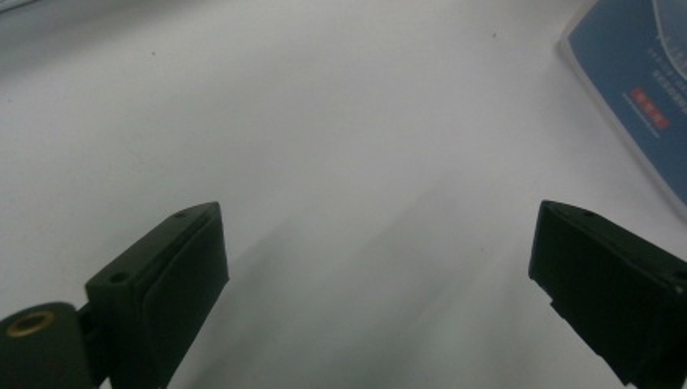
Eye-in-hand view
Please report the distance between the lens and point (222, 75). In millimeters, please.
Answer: 147 mm
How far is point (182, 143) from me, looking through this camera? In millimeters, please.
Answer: 133 mm
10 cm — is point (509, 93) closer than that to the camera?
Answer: no
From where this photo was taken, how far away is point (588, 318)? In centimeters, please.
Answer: 7.3 cm
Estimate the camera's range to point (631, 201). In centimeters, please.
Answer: 14.2 cm
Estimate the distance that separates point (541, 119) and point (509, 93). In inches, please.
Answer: 0.7 in
